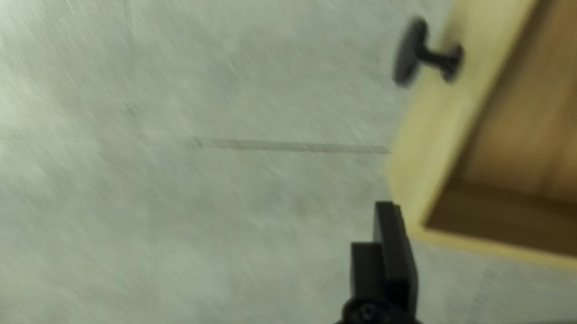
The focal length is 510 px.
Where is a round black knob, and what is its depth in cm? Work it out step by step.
Position in the image: (414, 55)
Edges: (399, 49), (459, 66)
Size in pixels = sqrt((459 - 399)^2 + (66 - 49)^2) = 62 px
Physical size: about 2.8 cm
Depth = focal length * physical size / size in pixels = 510 * 2.8 / 62 = 23.0 cm
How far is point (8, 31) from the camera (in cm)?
31.4
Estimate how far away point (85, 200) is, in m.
0.39
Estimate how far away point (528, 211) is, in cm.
28.8
